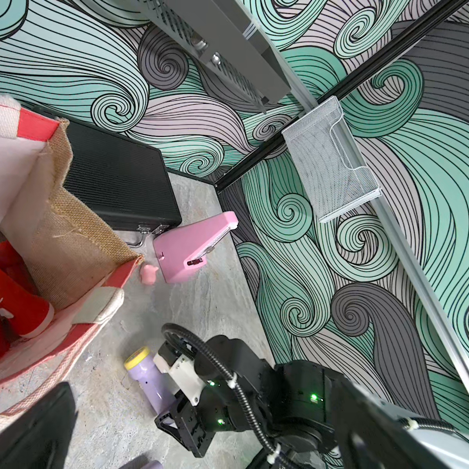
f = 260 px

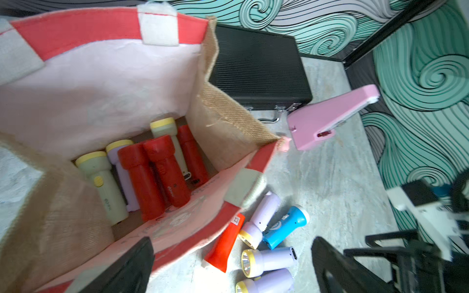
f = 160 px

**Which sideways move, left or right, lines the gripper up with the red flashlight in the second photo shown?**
left

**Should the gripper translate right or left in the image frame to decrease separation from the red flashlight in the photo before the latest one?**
left

